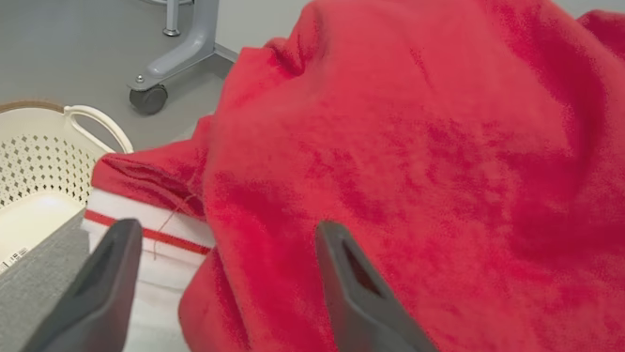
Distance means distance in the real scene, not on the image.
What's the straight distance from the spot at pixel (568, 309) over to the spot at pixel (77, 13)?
around 109.5 centimeters
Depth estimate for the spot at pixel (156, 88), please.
around 79.7 centimeters
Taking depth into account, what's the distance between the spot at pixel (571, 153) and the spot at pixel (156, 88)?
around 76.9 centimeters
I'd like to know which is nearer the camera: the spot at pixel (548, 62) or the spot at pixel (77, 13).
the spot at pixel (548, 62)
